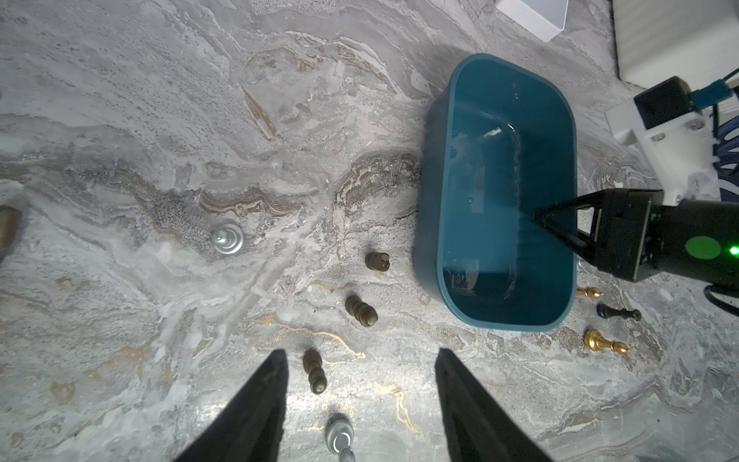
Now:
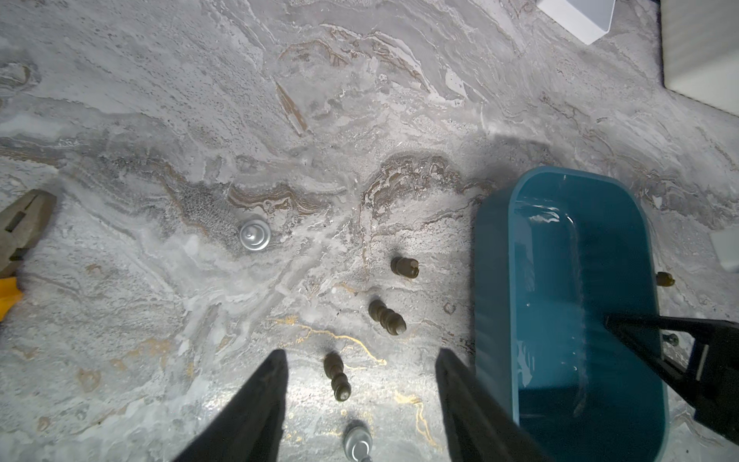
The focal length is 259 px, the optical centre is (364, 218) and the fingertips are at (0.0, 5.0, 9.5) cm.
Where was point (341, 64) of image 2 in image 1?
[307, 69]
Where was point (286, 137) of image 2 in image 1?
[255, 142]
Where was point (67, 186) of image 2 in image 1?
[33, 201]
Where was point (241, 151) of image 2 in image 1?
[210, 157]
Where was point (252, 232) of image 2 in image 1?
[221, 235]
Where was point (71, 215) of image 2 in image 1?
[37, 229]
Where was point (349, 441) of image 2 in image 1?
[330, 434]
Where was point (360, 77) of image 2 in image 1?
[327, 81]
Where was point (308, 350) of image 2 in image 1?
[286, 348]
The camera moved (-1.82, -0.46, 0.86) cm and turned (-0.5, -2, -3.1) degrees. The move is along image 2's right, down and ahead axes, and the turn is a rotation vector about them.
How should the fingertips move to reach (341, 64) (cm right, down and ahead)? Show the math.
Same point in image 1: (307, 69)
Lens distortion: small
With the camera's turn undone = (307, 69) rotated by (0.5, 2, 3.1) degrees = (324, 64)
Parallax in x = 324 - 341 = -17 px
Pixels from centre = 324 - 364 = -40 px
Depth = (focal length * move right - pixels from centre * move ahead) / parallax = (259 * (-1.82) - (-40) * 0.86) / (-17) = (-471.38 - (-34.4)) / (-17) = -436.98 / (-17) = 25.7 cm
Right of the camera: about -2.3 cm
Down from the camera: about -14.3 cm
From the fingertips = (right, down, depth) - fingertips = (-2.3, -14.3, 25.7) - (0.0, 5.0, 9.5) = (-2.3, -19.3, 16.2) cm
If I closed now, would that point be between the fingertips? no
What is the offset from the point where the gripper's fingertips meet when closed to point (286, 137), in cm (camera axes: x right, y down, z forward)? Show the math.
Same point in image 1: (255, 142)
Lens distortion: small
With the camera's turn undone = (255, 142) rotated by (0.5, 2, 3.1) degrees = (269, 135)
Parallax in x = 269 - 286 = -17 px
Pixels from centre = 269 - 364 = -95 px
Depth = (focal length * move right - pixels from centre * move ahead) / parallax = (259 * (-1.82) - (-95) * 0.86) / (-17) = (-471.38 - (-81.7)) / (-17) = -389.68 / (-17) = 22.9 cm
Right of the camera: about -6.9 cm
Down from the camera: about -6.7 cm
From the fingertips = (right, down, depth) - fingertips = (-6.9, -6.7, 22.9) - (0.0, 5.0, 9.5) = (-6.9, -11.7, 13.4) cm
If I closed now, would that point be between the fingertips? no
